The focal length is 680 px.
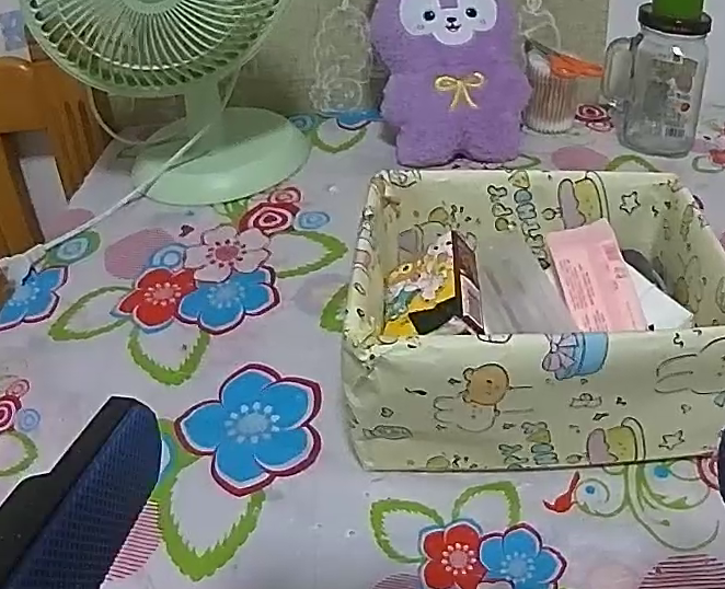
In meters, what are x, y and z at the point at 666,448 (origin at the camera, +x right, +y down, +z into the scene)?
(0.155, 0.084, 0.319)

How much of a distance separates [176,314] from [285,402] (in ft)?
0.390

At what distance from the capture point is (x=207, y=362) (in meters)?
0.425

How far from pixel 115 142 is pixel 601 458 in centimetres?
59.6

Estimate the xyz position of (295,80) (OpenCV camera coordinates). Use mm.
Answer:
(-76, -229, 700)

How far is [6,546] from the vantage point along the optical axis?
0.249 ft

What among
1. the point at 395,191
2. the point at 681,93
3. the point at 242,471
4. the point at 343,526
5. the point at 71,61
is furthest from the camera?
the point at 681,93

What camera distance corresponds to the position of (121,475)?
103 millimetres

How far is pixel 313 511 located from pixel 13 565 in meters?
0.273

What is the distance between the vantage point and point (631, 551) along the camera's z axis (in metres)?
0.296

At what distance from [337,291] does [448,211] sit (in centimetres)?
10.8

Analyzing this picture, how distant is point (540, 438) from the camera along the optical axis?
0.315 meters

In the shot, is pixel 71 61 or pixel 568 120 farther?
pixel 568 120

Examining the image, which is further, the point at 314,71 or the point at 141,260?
the point at 314,71

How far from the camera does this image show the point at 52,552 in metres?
0.081

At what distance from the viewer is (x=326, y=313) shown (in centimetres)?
45.6

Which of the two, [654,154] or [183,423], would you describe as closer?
[183,423]

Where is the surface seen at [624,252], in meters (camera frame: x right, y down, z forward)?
(0.157, -0.023, 0.383)

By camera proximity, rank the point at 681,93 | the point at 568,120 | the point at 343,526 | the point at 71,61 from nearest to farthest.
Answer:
the point at 343,526, the point at 71,61, the point at 681,93, the point at 568,120

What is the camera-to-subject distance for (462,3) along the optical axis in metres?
0.572

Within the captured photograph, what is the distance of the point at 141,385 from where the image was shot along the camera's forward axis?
1.343 feet

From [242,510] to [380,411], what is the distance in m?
0.098

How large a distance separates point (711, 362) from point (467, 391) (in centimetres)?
11.4
